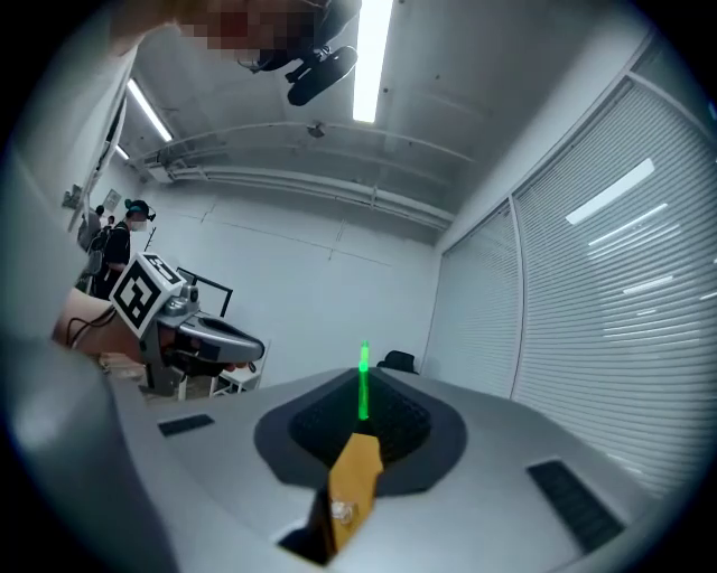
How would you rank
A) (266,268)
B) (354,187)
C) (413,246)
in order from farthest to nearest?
1. (413,246)
2. (266,268)
3. (354,187)

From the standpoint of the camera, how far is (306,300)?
2010mm

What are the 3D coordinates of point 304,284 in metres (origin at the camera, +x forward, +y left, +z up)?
(2.054, 0.722, -0.010)

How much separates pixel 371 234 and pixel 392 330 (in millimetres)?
1315

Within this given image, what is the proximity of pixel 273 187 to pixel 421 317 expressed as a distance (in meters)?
2.63

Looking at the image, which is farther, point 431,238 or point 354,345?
point 431,238

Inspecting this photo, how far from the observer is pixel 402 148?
1929mm

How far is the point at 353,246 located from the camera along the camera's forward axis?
7.316ft

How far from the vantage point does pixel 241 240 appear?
2.15 meters

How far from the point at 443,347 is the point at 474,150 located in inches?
88.76

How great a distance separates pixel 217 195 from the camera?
234.7 centimetres

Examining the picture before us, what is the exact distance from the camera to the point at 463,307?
1.27 meters

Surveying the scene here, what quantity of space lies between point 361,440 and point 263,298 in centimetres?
190.2

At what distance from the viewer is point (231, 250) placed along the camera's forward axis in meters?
2.10

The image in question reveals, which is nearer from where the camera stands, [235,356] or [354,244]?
[235,356]

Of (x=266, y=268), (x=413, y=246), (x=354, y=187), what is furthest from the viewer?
(x=413, y=246)

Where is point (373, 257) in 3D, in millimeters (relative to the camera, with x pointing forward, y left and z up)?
(2205, -153, 344)

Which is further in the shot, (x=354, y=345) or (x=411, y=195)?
(x=411, y=195)

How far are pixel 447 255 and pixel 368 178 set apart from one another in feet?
5.47

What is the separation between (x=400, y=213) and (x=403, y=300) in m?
1.08

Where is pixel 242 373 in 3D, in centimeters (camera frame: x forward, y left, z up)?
(144.3, 125.3, -93.9)

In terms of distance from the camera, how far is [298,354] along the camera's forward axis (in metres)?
1.85

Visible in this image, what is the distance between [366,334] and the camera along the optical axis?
196.0 cm
